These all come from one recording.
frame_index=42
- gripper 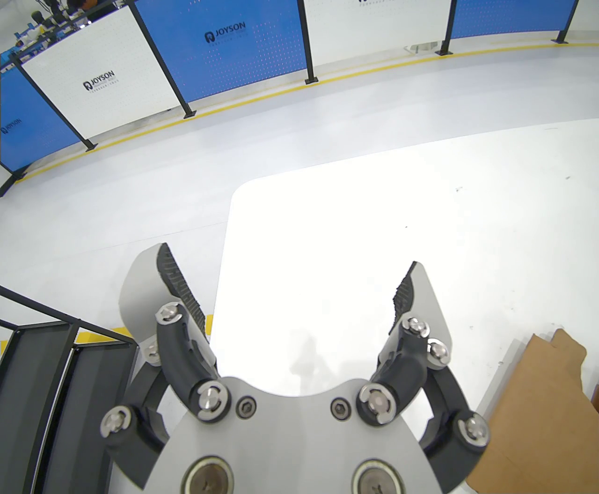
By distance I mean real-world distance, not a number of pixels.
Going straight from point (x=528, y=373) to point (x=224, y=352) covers 32 centimeters.
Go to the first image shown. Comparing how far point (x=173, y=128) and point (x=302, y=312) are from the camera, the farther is point (x=173, y=128).
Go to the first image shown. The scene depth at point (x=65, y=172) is 222 centimeters.
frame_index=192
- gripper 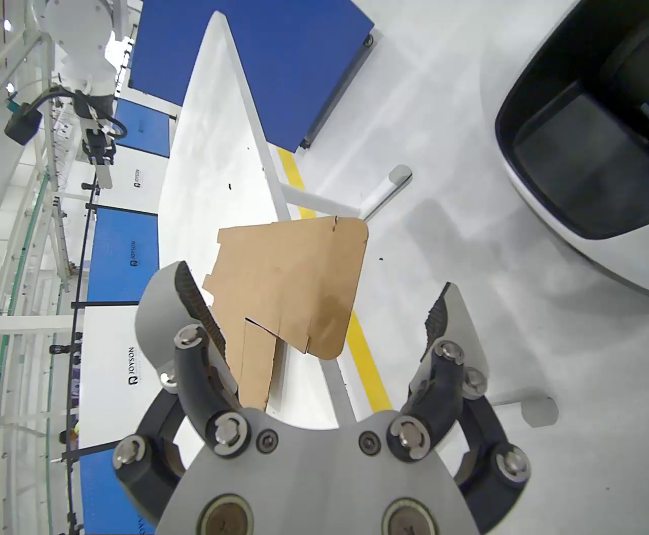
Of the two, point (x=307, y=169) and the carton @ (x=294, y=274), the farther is point (x=307, y=169).
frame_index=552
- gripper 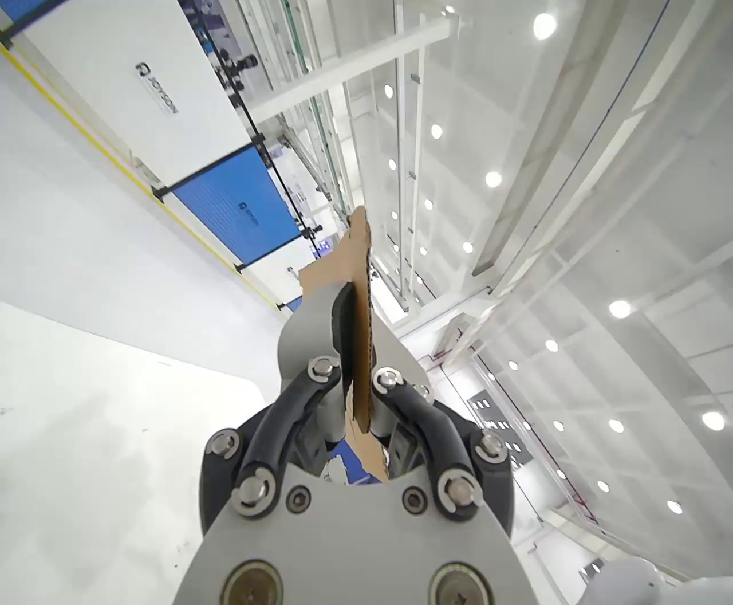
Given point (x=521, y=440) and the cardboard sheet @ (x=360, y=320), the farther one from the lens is point (x=521, y=440).
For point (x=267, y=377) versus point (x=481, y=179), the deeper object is point (x=481, y=179).
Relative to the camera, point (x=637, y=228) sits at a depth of 433 centimeters.
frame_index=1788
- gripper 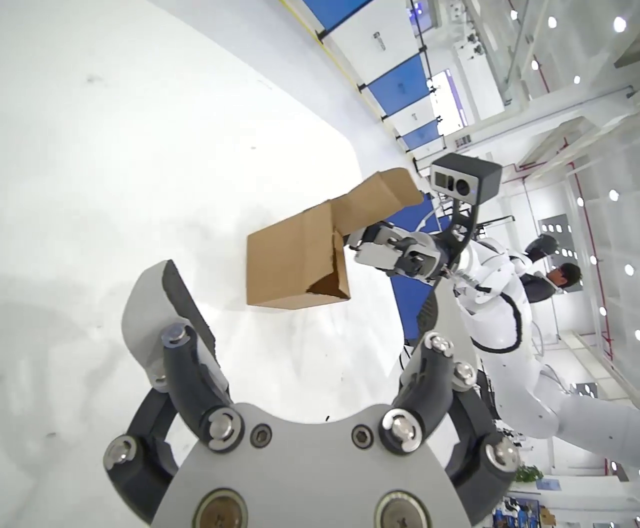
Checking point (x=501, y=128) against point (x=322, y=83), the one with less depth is point (x=322, y=83).
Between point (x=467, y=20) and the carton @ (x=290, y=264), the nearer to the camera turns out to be the carton @ (x=290, y=264).
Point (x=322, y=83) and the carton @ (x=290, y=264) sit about 316 centimeters from each other.
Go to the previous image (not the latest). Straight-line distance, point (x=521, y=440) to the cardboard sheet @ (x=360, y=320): 1019 centimeters.
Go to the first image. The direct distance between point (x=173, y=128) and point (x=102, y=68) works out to 76 centimeters.
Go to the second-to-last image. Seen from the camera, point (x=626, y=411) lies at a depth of 494 centimeters.
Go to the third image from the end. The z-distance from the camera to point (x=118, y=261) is 280 centimeters.
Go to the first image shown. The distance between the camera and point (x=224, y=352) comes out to 27 centimeters.
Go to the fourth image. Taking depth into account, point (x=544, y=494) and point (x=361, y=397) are 802 centimeters apart.
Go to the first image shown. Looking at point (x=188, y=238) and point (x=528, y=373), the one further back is point (x=188, y=238).
